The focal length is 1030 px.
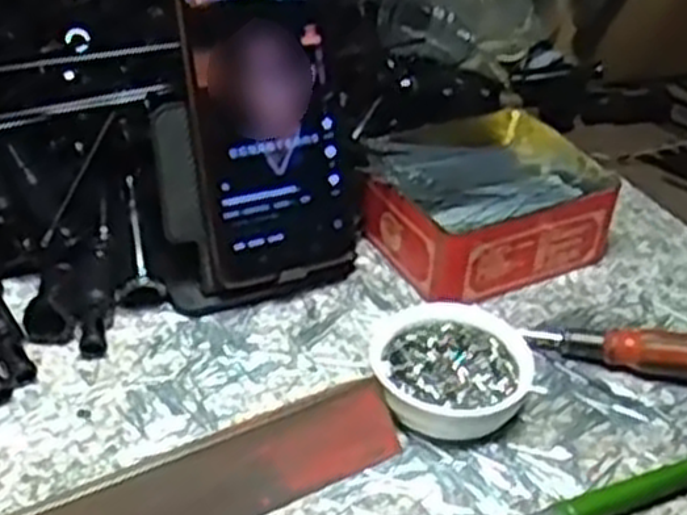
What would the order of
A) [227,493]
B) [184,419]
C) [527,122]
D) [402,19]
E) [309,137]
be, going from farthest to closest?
[402,19]
[527,122]
[309,137]
[184,419]
[227,493]

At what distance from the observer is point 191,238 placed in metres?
0.511

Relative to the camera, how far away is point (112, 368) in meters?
0.491

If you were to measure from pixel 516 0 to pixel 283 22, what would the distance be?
40.0 cm

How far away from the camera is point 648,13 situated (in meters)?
0.778

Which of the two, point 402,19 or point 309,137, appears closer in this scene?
point 309,137

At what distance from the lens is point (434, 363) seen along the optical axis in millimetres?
489

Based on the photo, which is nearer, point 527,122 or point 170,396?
point 170,396

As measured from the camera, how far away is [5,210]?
52.3 centimetres

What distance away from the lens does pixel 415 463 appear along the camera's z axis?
1.483 ft

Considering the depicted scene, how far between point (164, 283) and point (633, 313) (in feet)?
0.815

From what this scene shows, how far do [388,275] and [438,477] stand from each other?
146 mm

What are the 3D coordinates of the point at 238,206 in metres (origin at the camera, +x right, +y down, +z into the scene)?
(-0.052, -0.025, 0.512)

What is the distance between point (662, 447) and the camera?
47.5cm

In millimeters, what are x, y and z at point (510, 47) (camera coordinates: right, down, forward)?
(130, -163, 807)

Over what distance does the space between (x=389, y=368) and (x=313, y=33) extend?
0.549ft

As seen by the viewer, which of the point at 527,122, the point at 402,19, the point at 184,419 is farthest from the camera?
the point at 402,19

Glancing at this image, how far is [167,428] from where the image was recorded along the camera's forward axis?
1.519 feet

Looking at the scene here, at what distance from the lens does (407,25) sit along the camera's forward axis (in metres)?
0.735

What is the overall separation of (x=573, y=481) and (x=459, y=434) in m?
0.054

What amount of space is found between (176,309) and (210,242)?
1.62 inches

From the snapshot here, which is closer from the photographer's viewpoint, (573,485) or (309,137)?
(573,485)

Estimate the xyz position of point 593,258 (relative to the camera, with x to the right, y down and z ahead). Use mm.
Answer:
(140, 0, 581)
